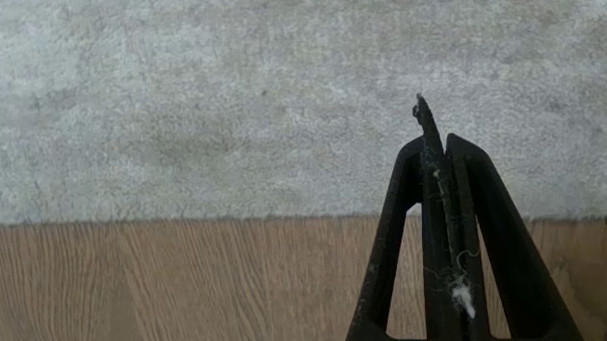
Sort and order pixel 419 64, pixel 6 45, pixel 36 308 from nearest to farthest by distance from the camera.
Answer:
pixel 419 64 → pixel 6 45 → pixel 36 308

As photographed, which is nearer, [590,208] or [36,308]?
[590,208]

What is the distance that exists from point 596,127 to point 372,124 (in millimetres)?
179

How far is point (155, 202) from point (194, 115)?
0.09 metres

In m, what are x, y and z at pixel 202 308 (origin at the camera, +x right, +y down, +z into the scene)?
(-0.094, 0.130, 0.585)

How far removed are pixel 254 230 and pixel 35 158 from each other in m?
0.19

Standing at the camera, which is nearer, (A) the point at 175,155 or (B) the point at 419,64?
(B) the point at 419,64

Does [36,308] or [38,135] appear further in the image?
[36,308]

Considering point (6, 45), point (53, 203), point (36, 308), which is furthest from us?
point (36, 308)

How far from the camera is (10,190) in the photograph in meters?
0.57

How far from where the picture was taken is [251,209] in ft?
1.74

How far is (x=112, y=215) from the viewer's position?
0.56 meters

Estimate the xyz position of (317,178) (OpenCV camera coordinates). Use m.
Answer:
(0.013, 0.007, 0.512)

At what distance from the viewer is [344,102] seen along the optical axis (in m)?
0.49

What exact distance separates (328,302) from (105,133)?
0.803 ft

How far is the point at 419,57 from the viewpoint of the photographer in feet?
1.52

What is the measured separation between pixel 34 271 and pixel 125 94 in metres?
0.21

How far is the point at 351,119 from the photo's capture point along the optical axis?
48.9cm

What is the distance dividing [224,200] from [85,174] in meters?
0.12

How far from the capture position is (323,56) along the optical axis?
1.562 feet

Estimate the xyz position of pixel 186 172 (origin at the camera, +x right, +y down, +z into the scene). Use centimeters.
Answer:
(-9.7, 0.2, 52.9)

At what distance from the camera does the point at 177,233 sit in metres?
0.56

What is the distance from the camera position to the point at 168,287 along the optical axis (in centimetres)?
58.4
